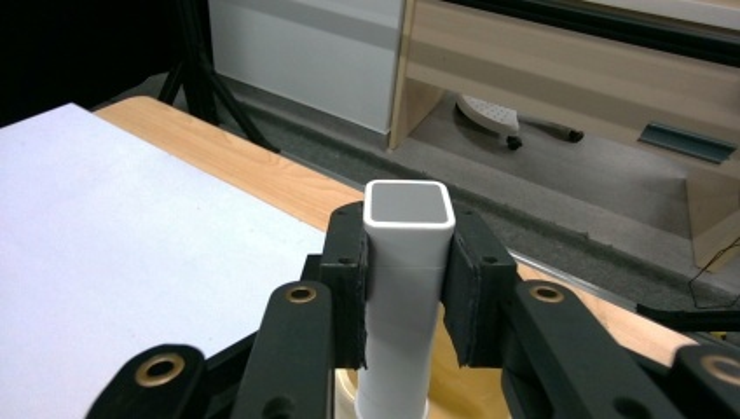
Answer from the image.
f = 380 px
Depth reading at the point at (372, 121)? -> 156cm
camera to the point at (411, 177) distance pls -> 152cm
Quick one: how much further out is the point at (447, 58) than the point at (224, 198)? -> 87cm
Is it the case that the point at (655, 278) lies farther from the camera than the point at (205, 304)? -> yes
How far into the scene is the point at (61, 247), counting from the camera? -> 35cm
